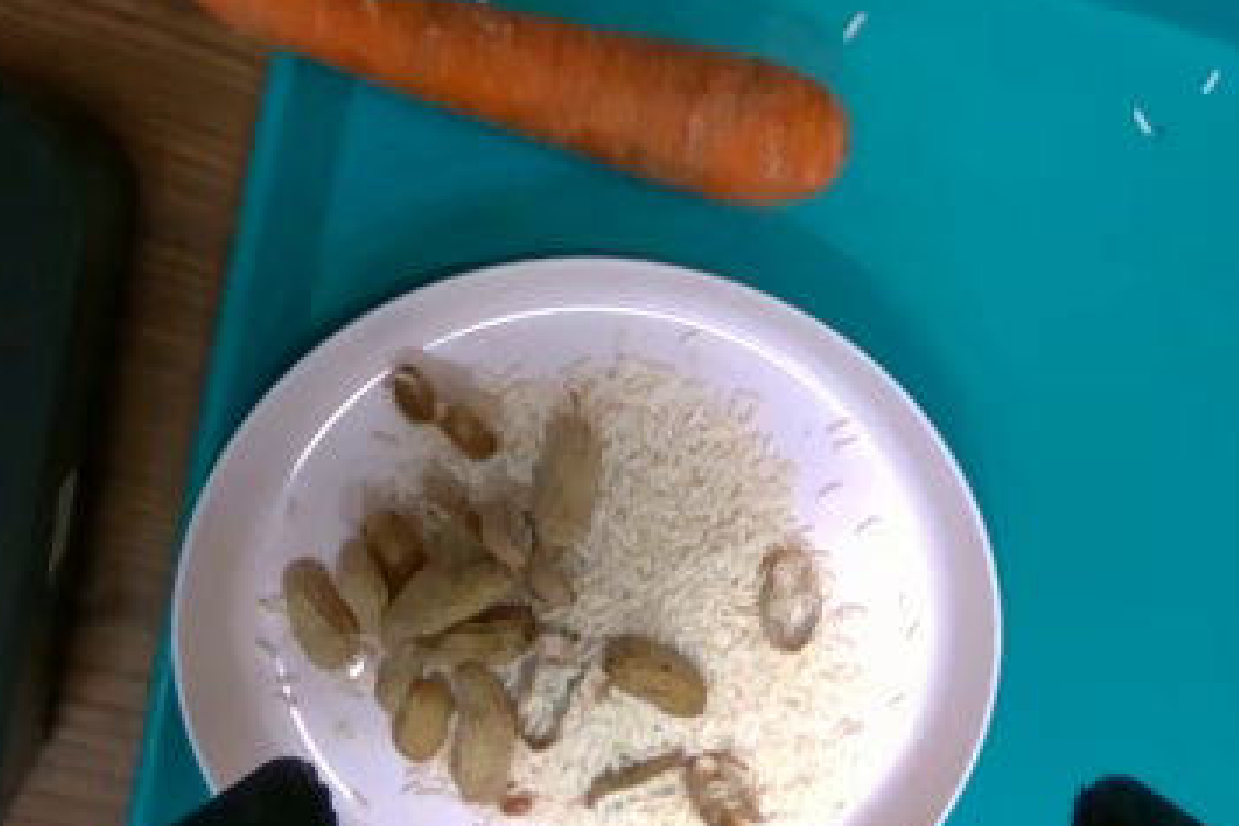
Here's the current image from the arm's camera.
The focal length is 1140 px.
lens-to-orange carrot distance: 0.220 m.
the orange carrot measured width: 0.021 m.
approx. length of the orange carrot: 0.124 m.
